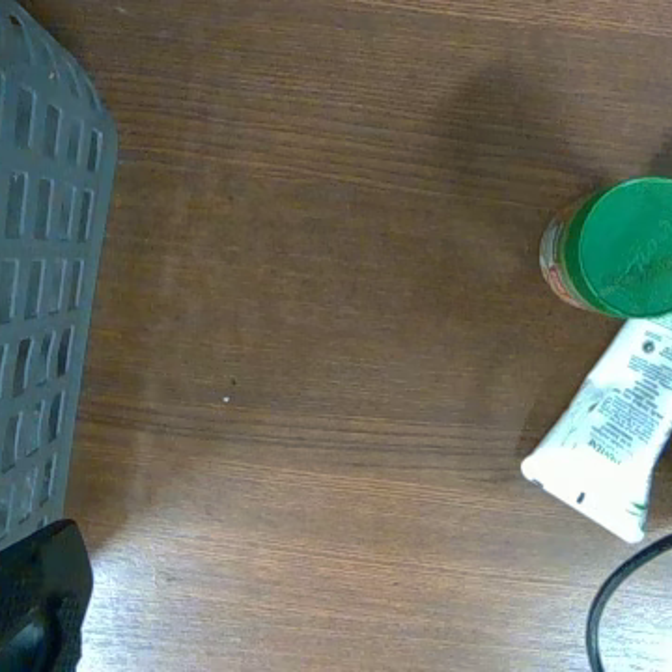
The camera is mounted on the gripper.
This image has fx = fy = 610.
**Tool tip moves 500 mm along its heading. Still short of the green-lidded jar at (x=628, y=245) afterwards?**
No

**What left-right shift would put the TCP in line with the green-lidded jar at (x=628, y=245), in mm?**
108 to the right

